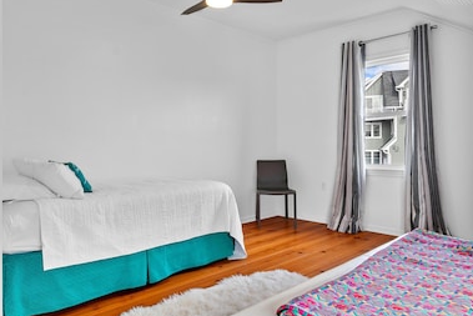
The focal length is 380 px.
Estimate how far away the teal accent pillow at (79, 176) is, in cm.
299.2
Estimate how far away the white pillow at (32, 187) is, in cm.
248.3
